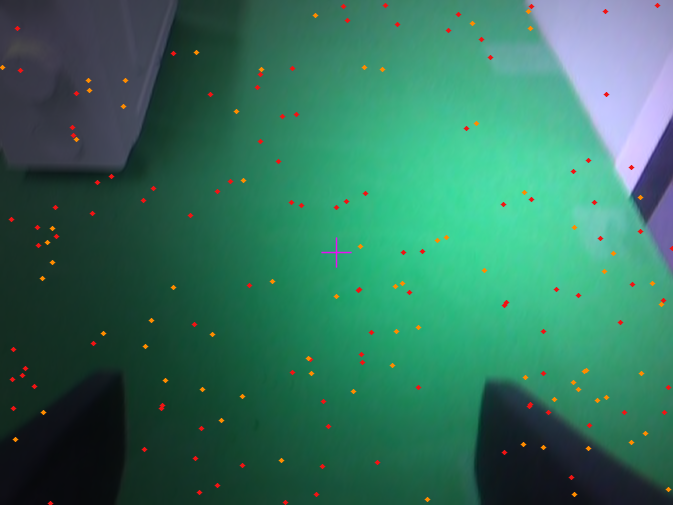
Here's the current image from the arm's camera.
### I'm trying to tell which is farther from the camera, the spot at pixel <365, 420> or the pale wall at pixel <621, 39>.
pale wall at pixel <621, 39>

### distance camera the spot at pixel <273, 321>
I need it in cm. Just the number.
44.5

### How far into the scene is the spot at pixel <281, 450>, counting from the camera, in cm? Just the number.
38.6

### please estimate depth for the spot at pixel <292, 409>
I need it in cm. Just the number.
40.4

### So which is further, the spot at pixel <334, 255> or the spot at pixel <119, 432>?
spot at pixel <334, 255>

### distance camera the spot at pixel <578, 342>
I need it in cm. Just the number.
45.2

